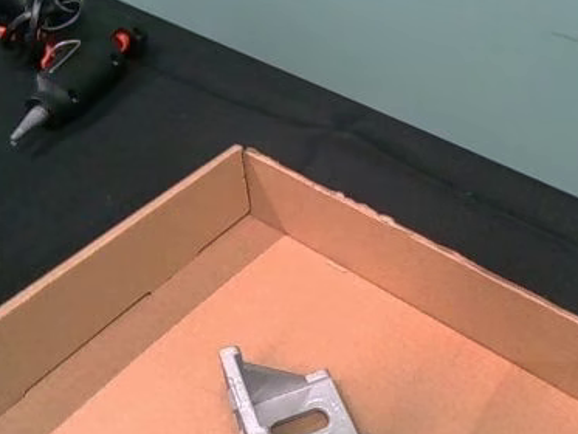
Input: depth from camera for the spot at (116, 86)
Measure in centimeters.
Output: Around 39.7 centimeters.
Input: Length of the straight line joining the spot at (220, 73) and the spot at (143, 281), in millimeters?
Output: Around 183 millimeters.
